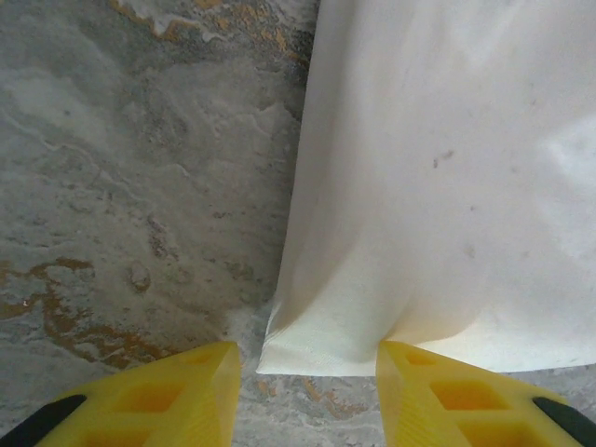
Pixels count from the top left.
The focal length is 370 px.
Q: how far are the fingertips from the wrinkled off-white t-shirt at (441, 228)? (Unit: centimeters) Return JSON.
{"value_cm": 5.3}
